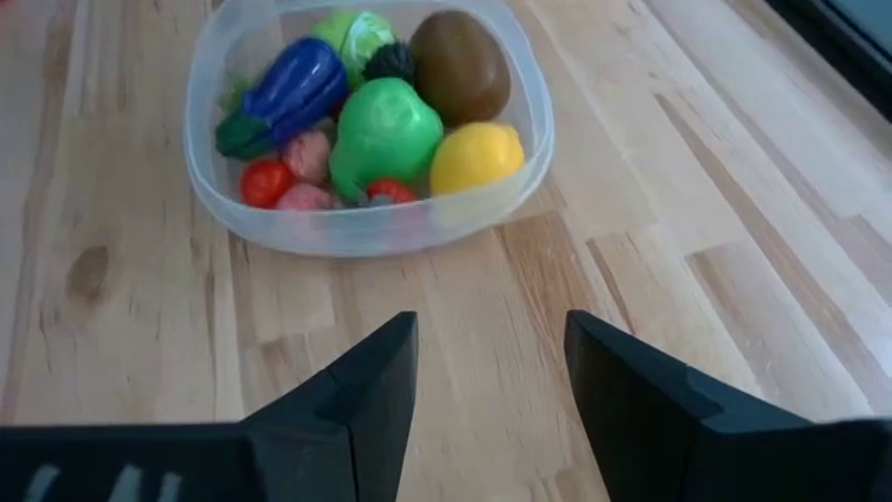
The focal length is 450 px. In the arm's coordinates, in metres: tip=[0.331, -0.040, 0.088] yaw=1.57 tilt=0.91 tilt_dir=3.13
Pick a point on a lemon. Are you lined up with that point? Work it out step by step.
Lemon: pixel (475, 158)
Spot straight below the gripper: (474, 417)
Gap right in the image ~ -0.001 m
Gap up in the image ~ 0.103 m
Image right, in the arm's axes = (cos(yaw), sin(yaw)) = (cos(1.57), sin(1.57)) = (0.001, 1.000)
Image up, in the arm's axes = (-sin(yaw), cos(yaw)) = (-1.000, 0.001)
Move = gap right * image right + gap up * image up = -0.001 * (0.001, 1.000) + 0.103 * (-1.000, 0.001) = (-0.103, -0.001) m
Goal = tip + move = (0.331, -0.040) + (-0.103, -0.001) = (0.228, -0.041) m
Distance to move = sqrt((-0.103)**2 + (-0.001)**2) = 0.103 m
Lined up (within 0.02 m)? 0.103 >= 0.02, so no
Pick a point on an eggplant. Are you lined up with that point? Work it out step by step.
Eggplant: pixel (290, 85)
Spot straight below the gripper: (474, 417)
Gap right in the image ~ -0.086 m
Gap up in the image ~ 0.131 m
Image right, in the arm's axes = (cos(yaw), sin(yaw)) = (cos(1.57), sin(1.57)) = (0.001, 1.000)
Image up, in the arm's axes = (-sin(yaw), cos(yaw)) = (-1.000, 0.001)
Move = gap right * image right + gap up * image up = -0.086 * (0.001, 1.000) + 0.131 * (-1.000, 0.001) = (-0.131, -0.086) m
Goal = tip + move = (0.331, -0.040) + (-0.131, -0.086) = (0.200, -0.126) m
Distance to move = sqrt((-0.131)**2 + (-0.086)**2) = 0.157 m
Lined up (within 0.02 m)? 0.157 >= 0.02, so no
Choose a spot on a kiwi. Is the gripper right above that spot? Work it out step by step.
Kiwi: pixel (460, 63)
Spot straight below the gripper: (474, 417)
Gap right in the image ~ -0.008 m
Gap up in the image ~ 0.157 m
Image right, in the arm's axes = (cos(yaw), sin(yaw)) = (cos(1.57), sin(1.57)) = (0.001, 1.000)
Image up, in the arm's axes = (-sin(yaw), cos(yaw)) = (-1.000, 0.001)
Move = gap right * image right + gap up * image up = -0.008 * (0.001, 1.000) + 0.157 * (-1.000, 0.001) = (-0.157, -0.008) m
Goal = tip + move = (0.331, -0.040) + (-0.157, -0.008) = (0.174, -0.048) m
Distance to move = sqrt((-0.157)**2 + (-0.008)**2) = 0.157 m
Lined up (within 0.02 m)? 0.157 >= 0.02, so no
